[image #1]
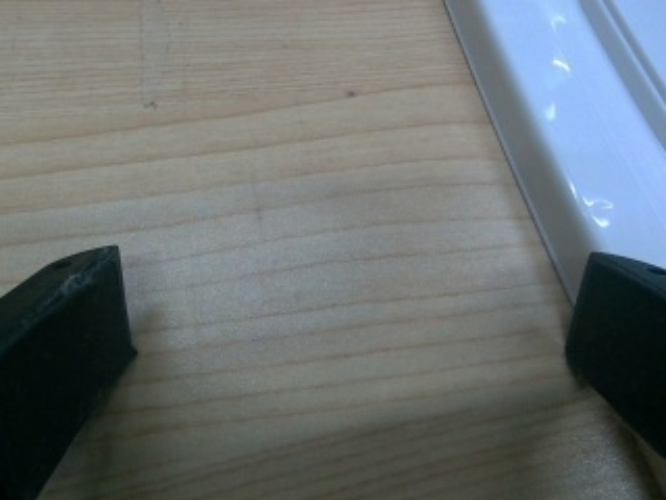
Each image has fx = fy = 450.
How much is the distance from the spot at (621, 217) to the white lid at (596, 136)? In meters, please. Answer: Just about 0.023 m.
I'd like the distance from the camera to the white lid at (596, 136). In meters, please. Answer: 0.117 m.
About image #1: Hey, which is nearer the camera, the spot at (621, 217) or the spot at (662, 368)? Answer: The spot at (662, 368) is the nearer one.
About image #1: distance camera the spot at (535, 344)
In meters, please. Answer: I'd estimate 0.100 m.
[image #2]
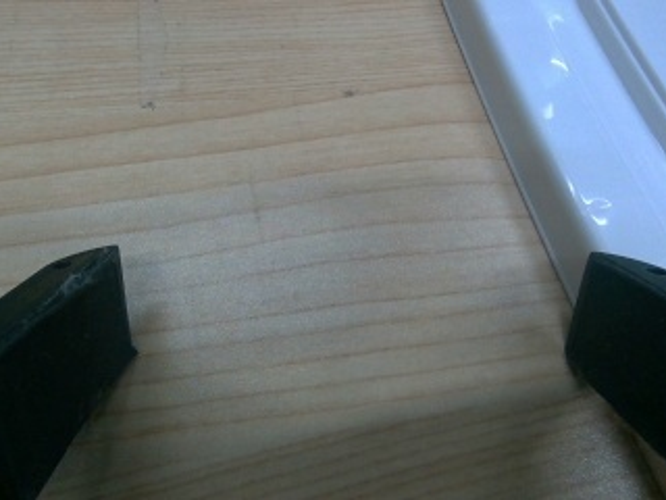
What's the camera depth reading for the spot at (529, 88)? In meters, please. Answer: Looks like 0.122 m.
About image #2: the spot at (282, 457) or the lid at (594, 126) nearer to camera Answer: The spot at (282, 457), by the look of it.
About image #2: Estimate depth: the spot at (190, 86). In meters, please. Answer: Its depth is about 0.125 m.
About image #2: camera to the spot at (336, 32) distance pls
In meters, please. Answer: The depth is 0.137 m.
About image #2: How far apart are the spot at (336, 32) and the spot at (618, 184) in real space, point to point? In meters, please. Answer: It's about 0.088 m.
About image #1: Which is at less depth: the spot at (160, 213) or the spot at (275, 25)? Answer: The nearer one is the spot at (160, 213).
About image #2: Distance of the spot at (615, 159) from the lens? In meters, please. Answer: Depth: 0.115 m.
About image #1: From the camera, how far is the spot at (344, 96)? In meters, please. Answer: That's 0.127 m.
